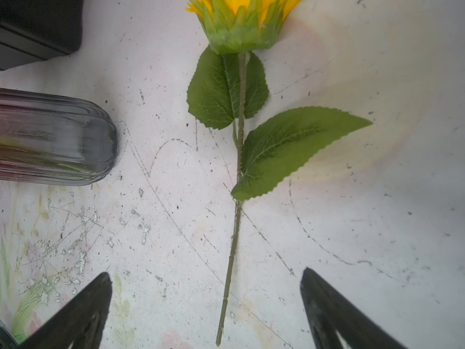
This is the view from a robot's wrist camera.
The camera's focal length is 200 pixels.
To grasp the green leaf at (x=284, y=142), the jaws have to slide right.
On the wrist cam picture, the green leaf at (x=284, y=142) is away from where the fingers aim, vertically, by 5 cm up.
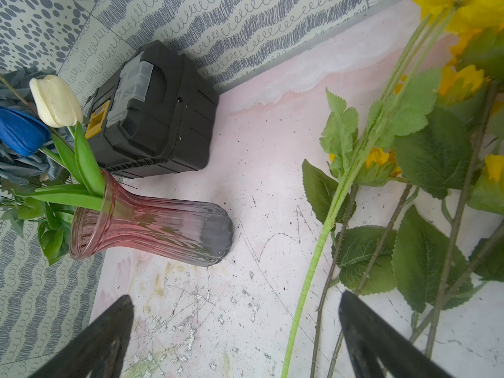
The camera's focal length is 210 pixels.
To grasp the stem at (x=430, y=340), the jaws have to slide right.
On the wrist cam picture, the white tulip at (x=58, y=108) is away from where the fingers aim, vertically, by 6 cm up.
